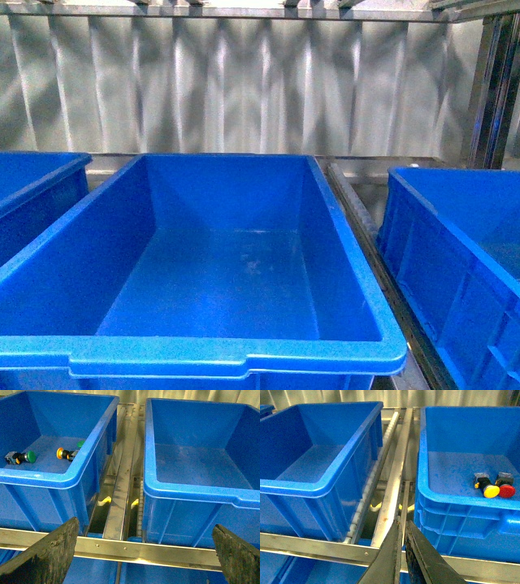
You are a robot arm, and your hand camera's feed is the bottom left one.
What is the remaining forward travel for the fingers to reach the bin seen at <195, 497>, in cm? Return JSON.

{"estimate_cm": 9.5}

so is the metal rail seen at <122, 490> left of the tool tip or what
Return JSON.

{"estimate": true}

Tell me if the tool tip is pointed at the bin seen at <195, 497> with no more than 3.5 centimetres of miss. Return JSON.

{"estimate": false}

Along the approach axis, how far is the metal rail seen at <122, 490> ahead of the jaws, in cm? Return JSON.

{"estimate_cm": 26.8}

